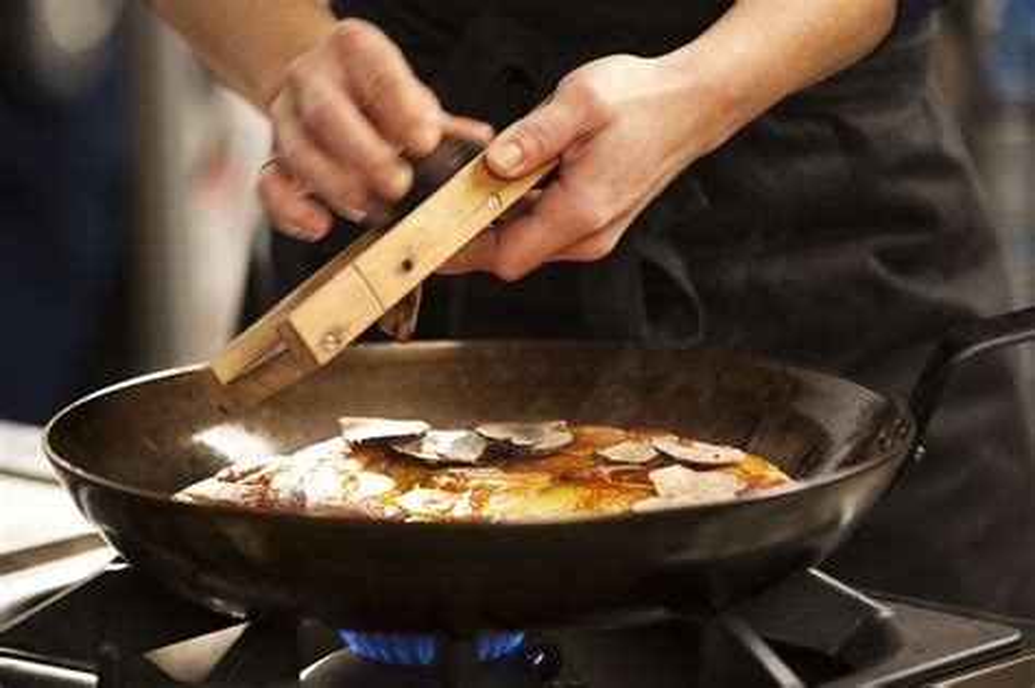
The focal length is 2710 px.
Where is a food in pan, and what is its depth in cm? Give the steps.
Location: (488, 475)
Opposite edges: (177, 496), (780, 470)
Apparent span = √((780 − 177)² + (496 − 470)²) = 604 px
Physical span ≈ 21.5 cm
Depth = focal length × physical span ÷ apparent span = 2710 × 21.5 ÷ 604 = 96.5 cm
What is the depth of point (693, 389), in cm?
105.0
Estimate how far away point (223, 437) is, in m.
1.045
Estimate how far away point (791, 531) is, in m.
0.848
